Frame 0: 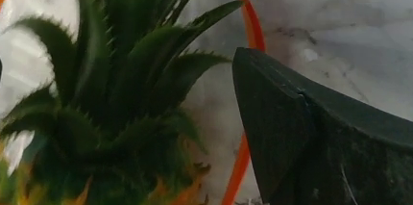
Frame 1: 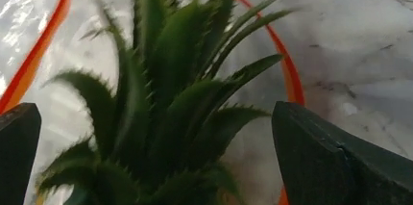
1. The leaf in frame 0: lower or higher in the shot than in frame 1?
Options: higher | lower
higher
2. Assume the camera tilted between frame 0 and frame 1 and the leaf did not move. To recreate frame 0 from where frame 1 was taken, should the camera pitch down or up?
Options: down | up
down
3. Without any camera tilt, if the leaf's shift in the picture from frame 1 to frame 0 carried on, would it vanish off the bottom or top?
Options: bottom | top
top
